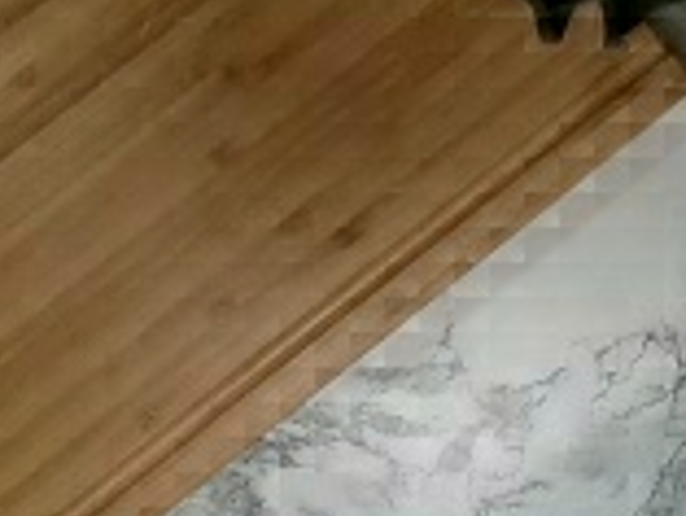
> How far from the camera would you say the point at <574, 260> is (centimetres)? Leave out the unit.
49.3
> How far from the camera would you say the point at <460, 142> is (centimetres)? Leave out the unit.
48.0
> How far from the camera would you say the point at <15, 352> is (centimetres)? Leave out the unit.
48.5
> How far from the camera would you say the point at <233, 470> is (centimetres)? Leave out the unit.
49.1
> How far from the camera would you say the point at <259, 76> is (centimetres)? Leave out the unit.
48.5
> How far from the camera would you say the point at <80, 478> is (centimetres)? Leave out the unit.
48.4
